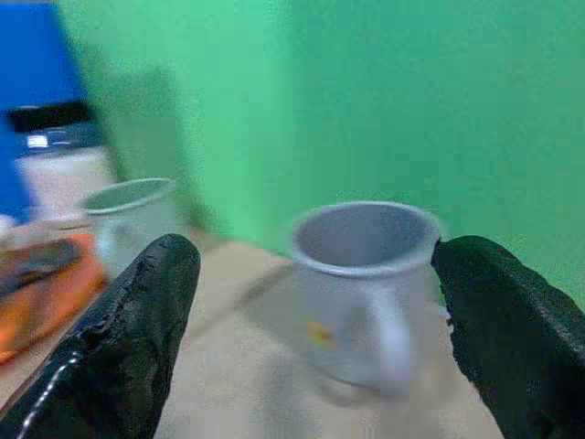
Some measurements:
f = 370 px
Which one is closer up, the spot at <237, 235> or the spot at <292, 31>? the spot at <292, 31>
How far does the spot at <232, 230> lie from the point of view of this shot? about 415 mm
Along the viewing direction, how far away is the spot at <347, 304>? about 184 mm
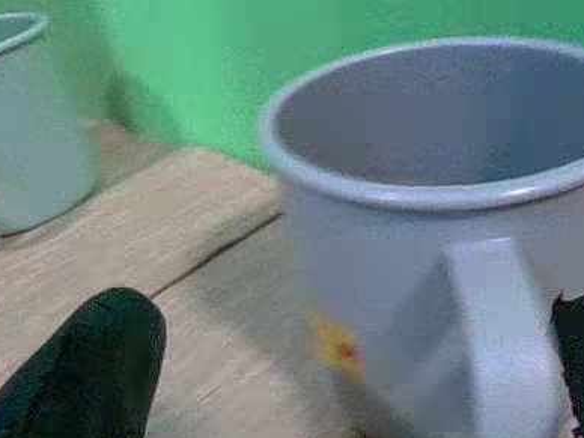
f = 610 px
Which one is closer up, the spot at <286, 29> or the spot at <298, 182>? the spot at <298, 182>
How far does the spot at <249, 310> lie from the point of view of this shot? about 255 mm
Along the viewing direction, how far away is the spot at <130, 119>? about 397 mm
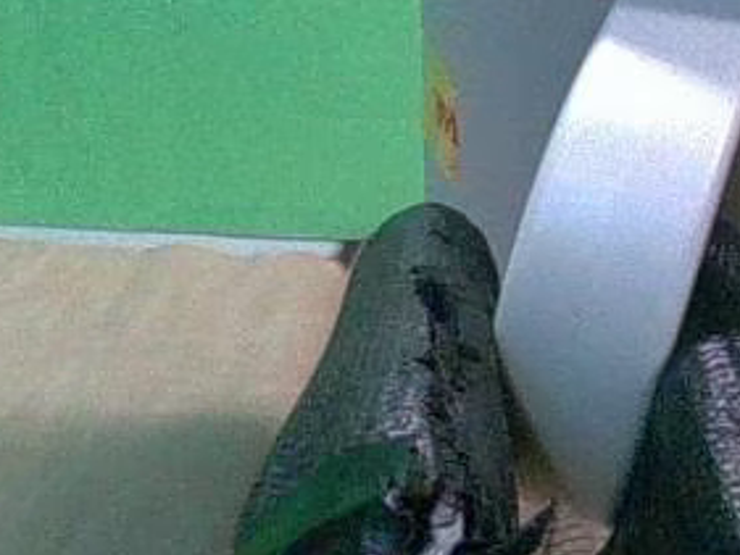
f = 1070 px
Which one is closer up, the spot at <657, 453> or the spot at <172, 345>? the spot at <657, 453>
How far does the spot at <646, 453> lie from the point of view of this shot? about 70 mm
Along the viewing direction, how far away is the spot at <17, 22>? about 374 mm
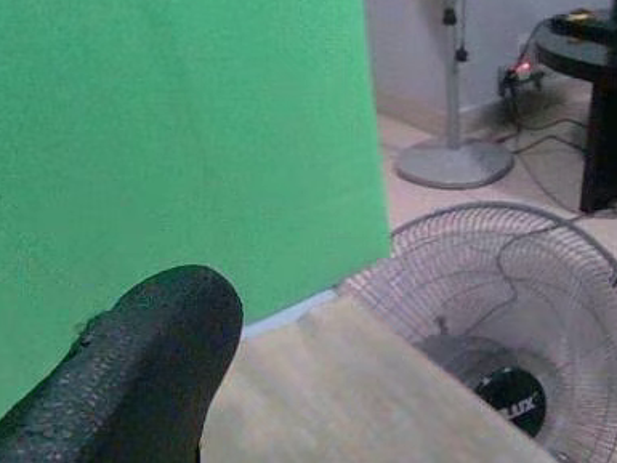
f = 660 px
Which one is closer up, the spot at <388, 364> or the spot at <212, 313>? the spot at <212, 313>
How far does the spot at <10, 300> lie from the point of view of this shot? about 272 mm
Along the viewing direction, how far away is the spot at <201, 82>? about 276 mm
